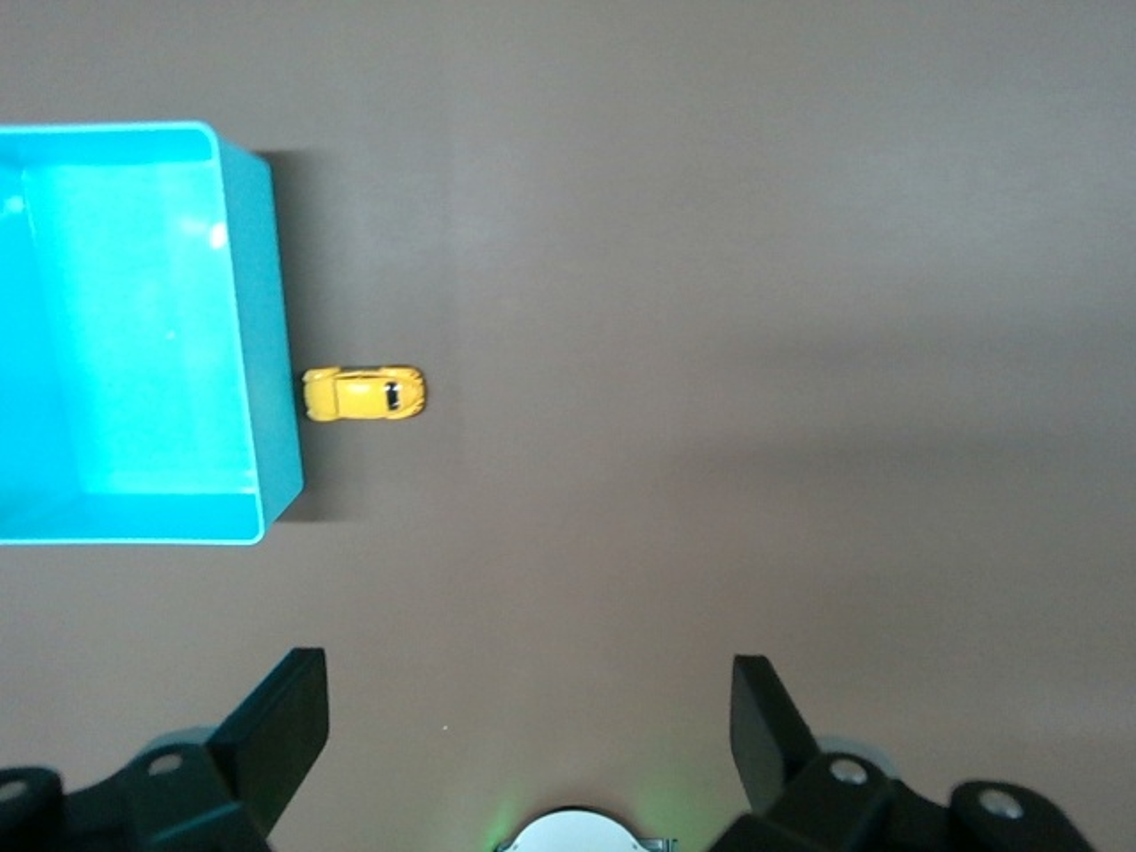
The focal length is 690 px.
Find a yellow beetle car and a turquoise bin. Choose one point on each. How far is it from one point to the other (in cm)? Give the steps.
Yellow beetle car: pixel (364, 393), depth ≈ 59.7 cm
Turquoise bin: pixel (265, 355), depth ≈ 57.1 cm
Offset across the image ≈ 8.1 cm
Depth offset = 59.7 - 57.1 = 2.6 cm
Total distance = sqrt(offset across the image^2 + depth offset^2) = sqrt(8.1^2 + 2.6^2) = 8.5 cm
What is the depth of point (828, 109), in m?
0.556
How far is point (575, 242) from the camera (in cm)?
58.9
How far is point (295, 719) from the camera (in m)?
0.134
